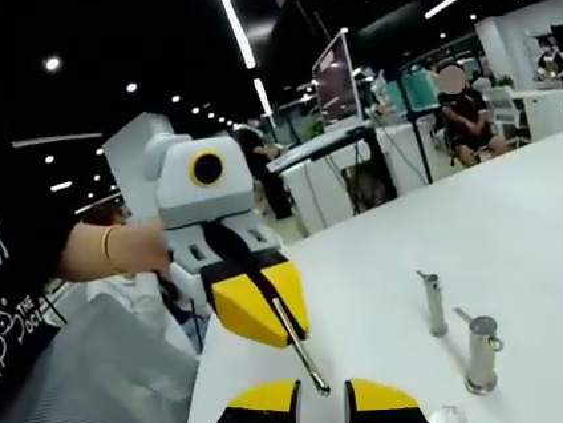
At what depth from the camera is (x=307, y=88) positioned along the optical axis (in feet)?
16.173

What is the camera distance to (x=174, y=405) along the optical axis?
269 mm

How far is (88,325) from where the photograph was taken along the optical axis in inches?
10.39

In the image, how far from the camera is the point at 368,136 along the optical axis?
0.813 m

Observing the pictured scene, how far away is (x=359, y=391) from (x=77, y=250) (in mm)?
391

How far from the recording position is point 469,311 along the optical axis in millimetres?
212

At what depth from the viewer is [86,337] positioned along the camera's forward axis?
24.8 cm

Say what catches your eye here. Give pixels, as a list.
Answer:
- thin cotter pin (299, 346)

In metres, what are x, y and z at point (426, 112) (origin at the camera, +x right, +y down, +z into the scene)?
(0.912, -0.678, 1.572)

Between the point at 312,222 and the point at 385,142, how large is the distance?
831 millimetres

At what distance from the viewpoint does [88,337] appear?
0.251 meters

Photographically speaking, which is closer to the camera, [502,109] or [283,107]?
[502,109]

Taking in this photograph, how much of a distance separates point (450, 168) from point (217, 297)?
8.125ft

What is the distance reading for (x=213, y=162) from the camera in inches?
7.86

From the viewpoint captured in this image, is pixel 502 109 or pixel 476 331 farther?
pixel 502 109

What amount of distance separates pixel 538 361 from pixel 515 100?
3813mm

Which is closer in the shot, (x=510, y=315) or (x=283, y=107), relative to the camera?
(x=510, y=315)

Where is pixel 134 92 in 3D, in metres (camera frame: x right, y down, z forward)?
(-2.149, -1.802, 3.445)
